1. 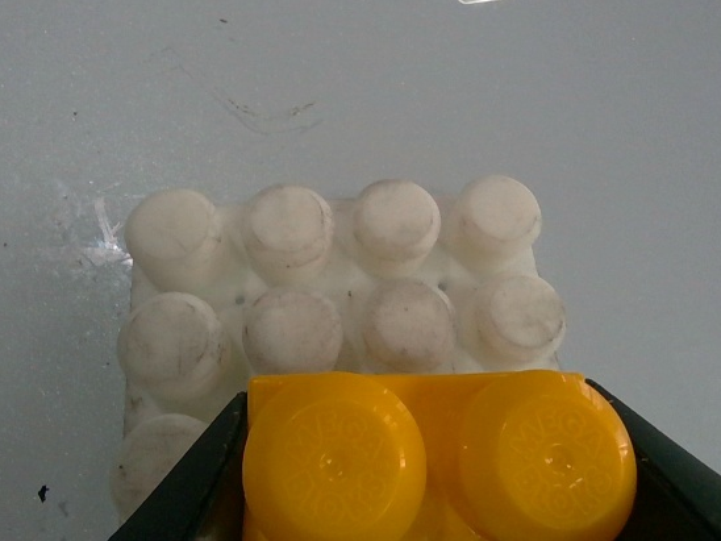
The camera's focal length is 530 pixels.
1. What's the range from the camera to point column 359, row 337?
13.4 cm
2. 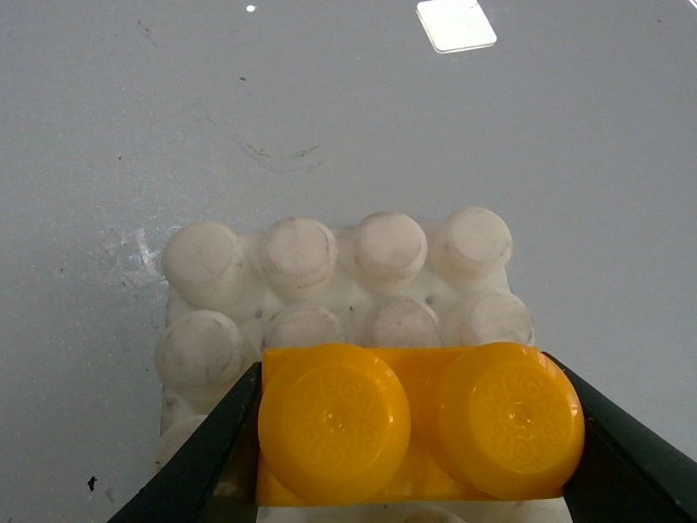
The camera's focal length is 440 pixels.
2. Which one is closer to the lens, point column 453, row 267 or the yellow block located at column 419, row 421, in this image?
the yellow block located at column 419, row 421
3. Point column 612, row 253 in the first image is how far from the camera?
18.0 cm
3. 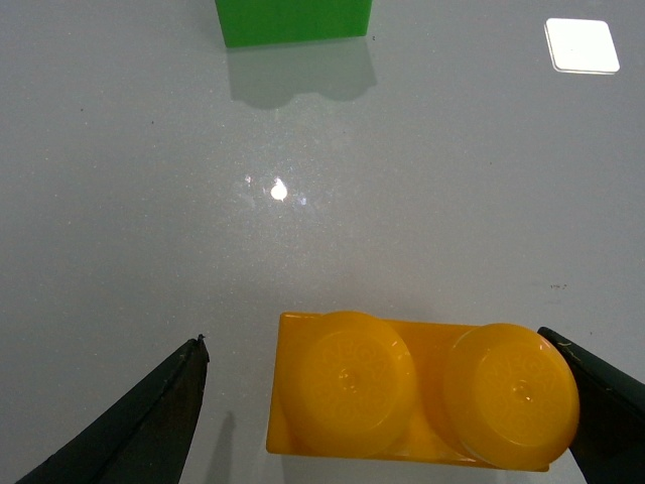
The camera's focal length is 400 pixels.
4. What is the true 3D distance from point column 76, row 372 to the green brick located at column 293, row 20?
16.0 cm
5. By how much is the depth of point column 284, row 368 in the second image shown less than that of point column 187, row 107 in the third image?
9.2 cm
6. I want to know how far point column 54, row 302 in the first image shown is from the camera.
15.6 cm
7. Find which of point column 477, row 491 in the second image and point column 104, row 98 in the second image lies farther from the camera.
point column 104, row 98 in the second image
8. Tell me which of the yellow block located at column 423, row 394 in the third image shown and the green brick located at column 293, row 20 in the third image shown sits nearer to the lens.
the yellow block
